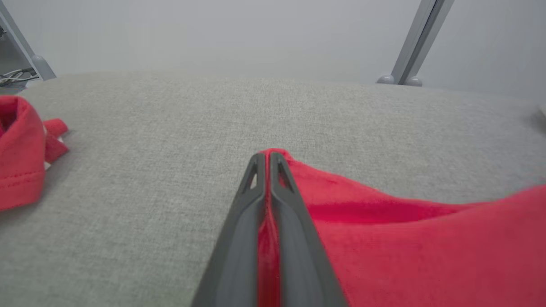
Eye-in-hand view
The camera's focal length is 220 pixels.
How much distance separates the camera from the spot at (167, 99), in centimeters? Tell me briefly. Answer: Around 22.2 cm.
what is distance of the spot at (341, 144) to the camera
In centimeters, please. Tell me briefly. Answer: Roughly 17.6 cm.
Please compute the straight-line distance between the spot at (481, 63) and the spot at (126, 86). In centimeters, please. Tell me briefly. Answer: 70.2 cm
